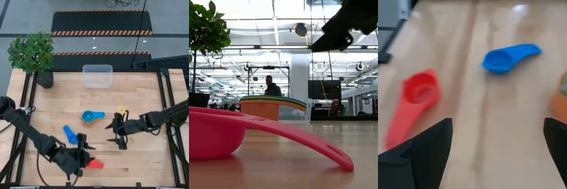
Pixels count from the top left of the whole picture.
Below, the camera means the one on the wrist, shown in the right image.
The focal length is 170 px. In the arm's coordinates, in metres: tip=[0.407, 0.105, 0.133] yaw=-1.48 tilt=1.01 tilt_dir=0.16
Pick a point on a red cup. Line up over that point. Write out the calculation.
Red cup: pixel (415, 102)
Where the gripper would land: (499, 174)
Offset right in the picture ≈ -0.126 m
Offset up in the picture ≈ 0.102 m
Picture right, in the arm's axes = (cos(yaw), sin(yaw)) = (cos(-1.48), sin(-1.48)) = (0.091, -0.996)
Picture up, in the arm's axes = (-sin(yaw), cos(yaw)) = (0.996, 0.091)
Move = offset right · picture right + offset up · picture up = -0.126 · (0.091, -0.996) + 0.102 · (0.996, 0.091) = (0.090, 0.135) m
New position = tip + move = (0.407, 0.105) + (0.090, 0.135) = (0.497, 0.240) m
Length of the move = √(0.090² + 0.135²) = 0.162 m
Lined up before moving (within 0.02 m)? 0.162 ≥ 0.02, so no
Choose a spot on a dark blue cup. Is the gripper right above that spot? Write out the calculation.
Dark blue cup: pixel (508, 57)
Where the gripper would land: (499, 174)
Offset right in the picture ≈ 0.027 m
Offset up in the picture ≈ 0.191 m
Picture right, in the arm's axes = (cos(yaw), sin(yaw)) = (cos(-1.48), sin(-1.48)) = (0.091, -0.996)
Picture up, in the arm's axes = (-sin(yaw), cos(yaw)) = (0.996, 0.091)
Move = offset right · picture right + offset up · picture up = 0.027 · (0.091, -0.996) + 0.191 · (0.996, 0.091) = (0.193, -0.010) m
New position = tip + move = (0.407, 0.105) + (0.193, -0.010) = (0.600, 0.095) m
Length of the move = √(0.193² + (-0.010)²) = 0.193 m
Lined up (within 0.02 m)? 0.193 ≥ 0.02, so no
